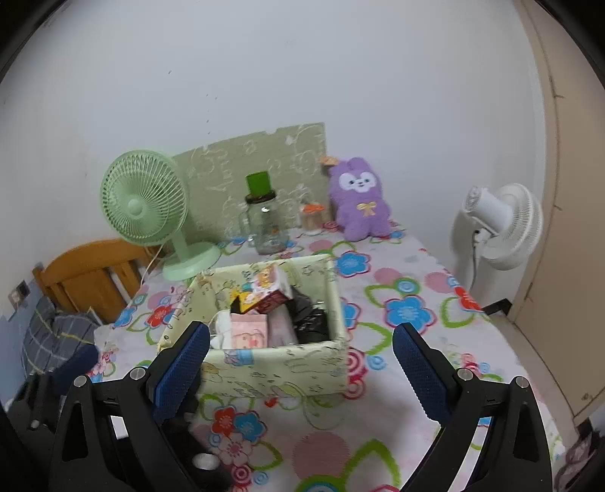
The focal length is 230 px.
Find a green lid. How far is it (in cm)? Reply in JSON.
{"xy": [259, 185], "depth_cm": 47.4}
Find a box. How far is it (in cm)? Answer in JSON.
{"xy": [309, 368], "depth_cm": 19.5}
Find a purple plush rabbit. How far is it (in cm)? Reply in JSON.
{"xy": [356, 188], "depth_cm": 51.7}
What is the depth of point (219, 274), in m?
0.321
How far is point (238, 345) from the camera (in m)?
0.234
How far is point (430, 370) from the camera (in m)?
0.069
